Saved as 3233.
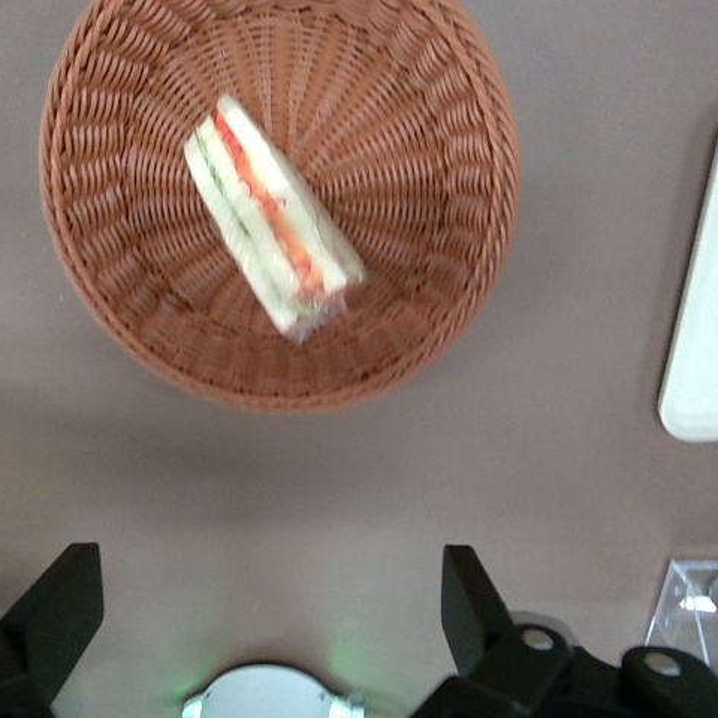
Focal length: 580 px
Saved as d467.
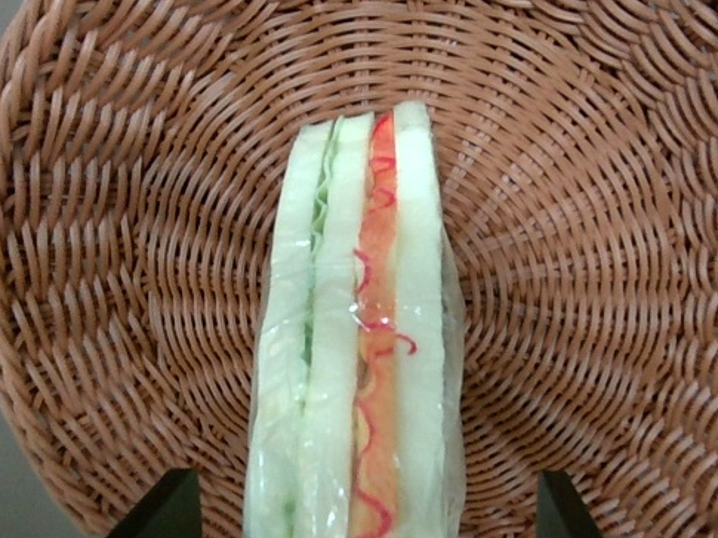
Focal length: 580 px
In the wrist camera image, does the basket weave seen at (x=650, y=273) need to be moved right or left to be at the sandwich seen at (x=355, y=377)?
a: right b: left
b

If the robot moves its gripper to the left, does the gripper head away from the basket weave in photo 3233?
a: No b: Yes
b

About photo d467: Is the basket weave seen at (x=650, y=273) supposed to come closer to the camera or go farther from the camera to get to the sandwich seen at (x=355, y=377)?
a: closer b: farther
a

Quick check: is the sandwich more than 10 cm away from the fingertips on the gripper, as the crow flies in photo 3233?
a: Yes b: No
a

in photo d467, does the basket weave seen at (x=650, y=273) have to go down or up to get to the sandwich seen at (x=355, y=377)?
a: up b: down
b

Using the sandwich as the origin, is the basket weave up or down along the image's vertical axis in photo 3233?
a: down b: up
b

